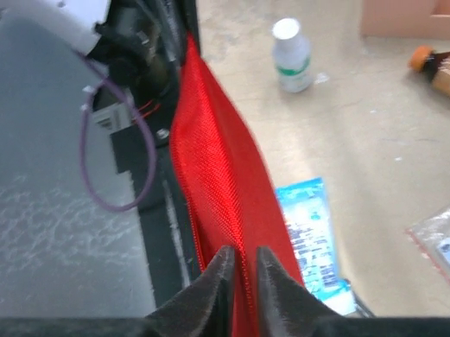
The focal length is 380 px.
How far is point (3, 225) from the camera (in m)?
0.55
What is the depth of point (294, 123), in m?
0.50
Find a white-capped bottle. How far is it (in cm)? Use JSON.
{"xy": [291, 51], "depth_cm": 43.8}
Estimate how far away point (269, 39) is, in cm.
53.8
